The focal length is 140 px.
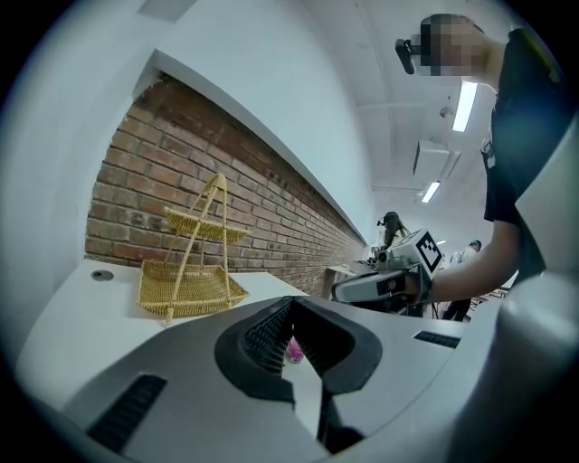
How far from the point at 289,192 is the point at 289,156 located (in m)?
0.254

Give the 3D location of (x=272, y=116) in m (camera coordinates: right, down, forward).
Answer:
(-0.082, -0.527, 0.516)

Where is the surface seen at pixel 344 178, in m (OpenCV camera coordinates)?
(0.563, -0.553, 1.338)

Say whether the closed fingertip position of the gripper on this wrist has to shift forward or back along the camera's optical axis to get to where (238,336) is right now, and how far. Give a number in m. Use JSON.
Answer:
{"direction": "back", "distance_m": 0.061}

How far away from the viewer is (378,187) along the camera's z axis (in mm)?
3284

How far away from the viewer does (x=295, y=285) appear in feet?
3.890

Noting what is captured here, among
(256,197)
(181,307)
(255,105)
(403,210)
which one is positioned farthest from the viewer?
(403,210)

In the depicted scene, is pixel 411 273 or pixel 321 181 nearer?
pixel 411 273

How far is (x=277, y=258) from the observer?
93.3 cm

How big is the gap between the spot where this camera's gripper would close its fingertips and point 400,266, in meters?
0.169

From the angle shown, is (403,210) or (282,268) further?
(403,210)

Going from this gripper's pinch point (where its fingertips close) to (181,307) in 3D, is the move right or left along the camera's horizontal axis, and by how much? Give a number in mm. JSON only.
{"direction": "left", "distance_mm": 226}

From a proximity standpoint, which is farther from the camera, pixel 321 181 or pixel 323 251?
pixel 323 251

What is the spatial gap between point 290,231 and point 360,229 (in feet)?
6.501

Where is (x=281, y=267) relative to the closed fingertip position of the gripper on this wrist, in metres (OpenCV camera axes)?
(-0.074, 0.215, 0.879)

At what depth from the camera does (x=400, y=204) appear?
358.2cm

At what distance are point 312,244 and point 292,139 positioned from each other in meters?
0.927

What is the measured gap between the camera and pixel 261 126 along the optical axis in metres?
0.507

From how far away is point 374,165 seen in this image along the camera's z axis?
2.783m

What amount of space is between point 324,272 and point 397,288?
1625 millimetres

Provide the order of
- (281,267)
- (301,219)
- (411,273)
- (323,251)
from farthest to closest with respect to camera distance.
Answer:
(323,251) > (301,219) > (281,267) > (411,273)

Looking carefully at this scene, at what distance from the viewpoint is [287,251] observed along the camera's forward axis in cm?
101.0

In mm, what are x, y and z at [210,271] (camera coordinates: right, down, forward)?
(-286, 146, 437)

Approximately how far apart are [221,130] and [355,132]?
1834mm

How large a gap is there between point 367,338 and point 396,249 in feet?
0.699

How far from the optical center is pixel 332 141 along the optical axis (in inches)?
39.81

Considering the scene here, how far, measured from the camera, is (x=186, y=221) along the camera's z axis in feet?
0.750
